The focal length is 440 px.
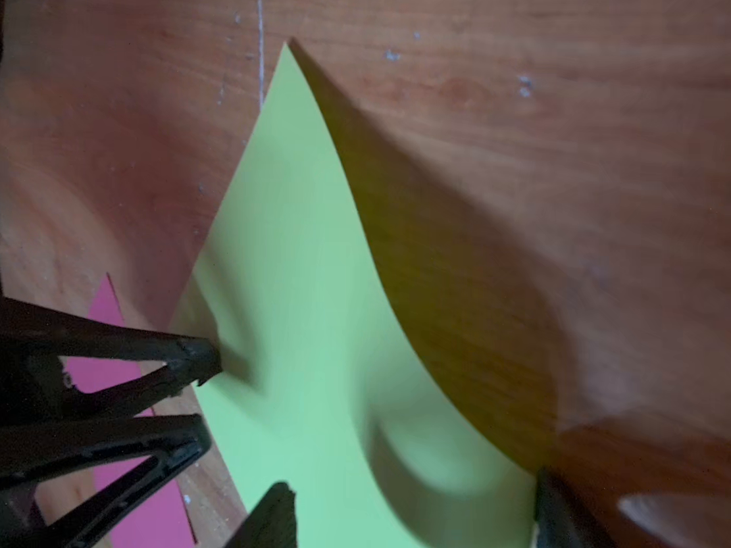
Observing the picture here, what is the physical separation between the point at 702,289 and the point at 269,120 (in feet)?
0.41

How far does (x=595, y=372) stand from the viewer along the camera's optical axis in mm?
85

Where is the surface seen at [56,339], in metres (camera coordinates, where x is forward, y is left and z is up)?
(0.156, 0.098, -0.019)

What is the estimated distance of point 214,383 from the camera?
198 millimetres

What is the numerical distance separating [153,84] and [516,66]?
0.17 metres

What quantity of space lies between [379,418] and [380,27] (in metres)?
0.10

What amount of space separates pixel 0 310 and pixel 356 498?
12.5 centimetres

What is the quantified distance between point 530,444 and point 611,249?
0.149 ft

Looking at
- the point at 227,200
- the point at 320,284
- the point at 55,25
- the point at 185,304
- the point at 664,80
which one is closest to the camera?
the point at 664,80

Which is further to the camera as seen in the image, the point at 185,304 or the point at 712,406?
the point at 185,304

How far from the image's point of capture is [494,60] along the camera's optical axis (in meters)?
0.09

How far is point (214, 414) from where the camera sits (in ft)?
0.66

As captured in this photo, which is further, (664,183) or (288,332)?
(288,332)

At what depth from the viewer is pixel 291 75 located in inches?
5.26

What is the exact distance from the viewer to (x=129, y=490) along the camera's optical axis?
0.16 meters

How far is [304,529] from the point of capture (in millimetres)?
164

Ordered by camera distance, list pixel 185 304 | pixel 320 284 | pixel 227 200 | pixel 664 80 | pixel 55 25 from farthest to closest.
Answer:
1. pixel 55 25
2. pixel 185 304
3. pixel 227 200
4. pixel 320 284
5. pixel 664 80

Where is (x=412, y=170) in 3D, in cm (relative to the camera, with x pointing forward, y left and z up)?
(10.9, -1.2, 2.4)

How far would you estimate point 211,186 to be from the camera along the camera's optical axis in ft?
0.58

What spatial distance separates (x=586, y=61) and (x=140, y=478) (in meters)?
0.18

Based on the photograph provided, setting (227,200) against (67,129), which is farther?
(67,129)

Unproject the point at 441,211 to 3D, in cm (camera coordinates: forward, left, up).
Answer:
(10.5, -1.9, 1.4)

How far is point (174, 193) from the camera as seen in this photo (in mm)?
201
